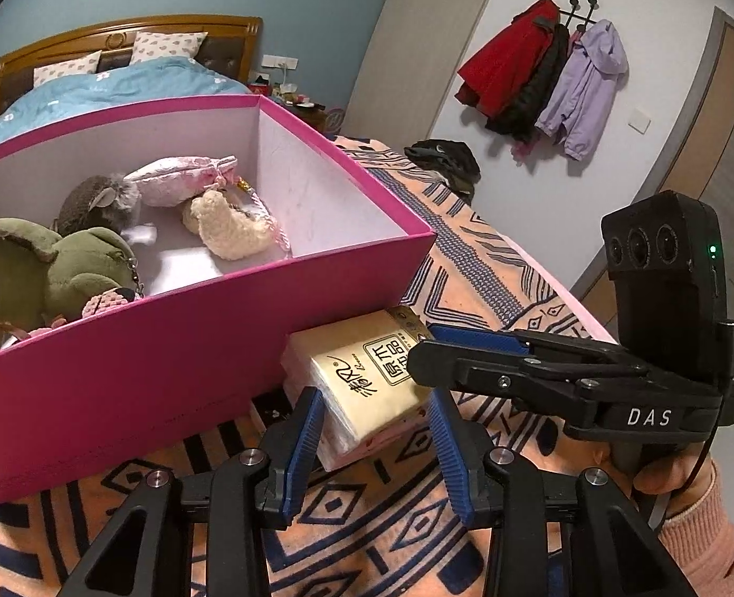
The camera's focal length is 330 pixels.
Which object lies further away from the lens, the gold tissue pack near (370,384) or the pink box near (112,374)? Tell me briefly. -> Looks like the gold tissue pack.
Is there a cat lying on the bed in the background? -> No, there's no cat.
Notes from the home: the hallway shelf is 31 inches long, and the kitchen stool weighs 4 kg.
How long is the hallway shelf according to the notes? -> The hallway shelf is 31 inches long.
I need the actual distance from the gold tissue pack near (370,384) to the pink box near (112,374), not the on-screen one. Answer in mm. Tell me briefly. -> Roughly 95 mm.
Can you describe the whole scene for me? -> In a bedroom, an open pink box holding stuffed toys sits on a patterned cloth, with a gold packet next to it and black gripper jaws around the packet. A second black device marked DAS is held by a hand on the right. Behind them are a bed with a wooden headboard and blue bedding, and some jackets hanging on a white wall.
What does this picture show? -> A gripper is at a gold packet beside an open pink box of soft toys in a bedroom.
